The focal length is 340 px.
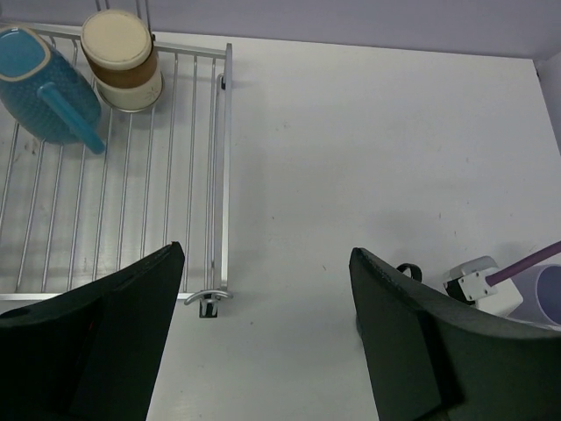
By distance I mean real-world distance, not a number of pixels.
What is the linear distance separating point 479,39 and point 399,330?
675 millimetres

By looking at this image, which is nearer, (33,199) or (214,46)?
(33,199)

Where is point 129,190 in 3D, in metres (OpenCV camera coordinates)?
(-0.190, -0.028, 0.434)

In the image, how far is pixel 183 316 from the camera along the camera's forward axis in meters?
0.417

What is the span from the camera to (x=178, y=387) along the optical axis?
39.9cm

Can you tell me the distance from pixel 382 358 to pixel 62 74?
356 millimetres

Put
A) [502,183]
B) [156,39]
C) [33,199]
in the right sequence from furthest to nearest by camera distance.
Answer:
[502,183] → [156,39] → [33,199]

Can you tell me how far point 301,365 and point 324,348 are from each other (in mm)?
37

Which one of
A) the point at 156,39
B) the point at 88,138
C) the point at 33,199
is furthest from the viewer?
the point at 156,39

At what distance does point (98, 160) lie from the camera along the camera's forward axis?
43.3 centimetres

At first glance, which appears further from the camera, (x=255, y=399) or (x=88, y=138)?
(x=255, y=399)

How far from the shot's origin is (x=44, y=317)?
73mm

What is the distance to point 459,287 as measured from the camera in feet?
0.886

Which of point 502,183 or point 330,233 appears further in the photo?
point 502,183

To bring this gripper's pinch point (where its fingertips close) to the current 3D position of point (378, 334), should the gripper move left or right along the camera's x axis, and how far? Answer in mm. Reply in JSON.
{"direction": "right", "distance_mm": 37}

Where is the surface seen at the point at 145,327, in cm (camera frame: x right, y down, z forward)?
(-4.4, 3.8, 11.2)

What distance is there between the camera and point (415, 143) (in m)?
0.553

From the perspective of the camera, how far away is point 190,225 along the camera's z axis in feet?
1.452

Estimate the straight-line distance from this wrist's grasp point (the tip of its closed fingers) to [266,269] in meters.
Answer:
0.310

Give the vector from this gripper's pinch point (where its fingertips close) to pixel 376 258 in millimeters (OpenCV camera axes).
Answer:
(42, -1, -24)

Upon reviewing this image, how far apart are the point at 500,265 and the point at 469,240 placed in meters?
0.065

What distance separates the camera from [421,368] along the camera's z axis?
76 millimetres

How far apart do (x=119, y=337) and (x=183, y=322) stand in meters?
0.344

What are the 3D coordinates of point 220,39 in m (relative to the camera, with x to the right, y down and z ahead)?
(-0.088, -0.259, 0.511)

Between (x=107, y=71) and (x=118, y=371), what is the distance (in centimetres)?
33.1

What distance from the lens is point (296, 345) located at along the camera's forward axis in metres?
0.441

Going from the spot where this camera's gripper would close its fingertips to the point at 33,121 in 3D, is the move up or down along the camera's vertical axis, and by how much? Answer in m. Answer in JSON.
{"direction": "up", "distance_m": 0.107}
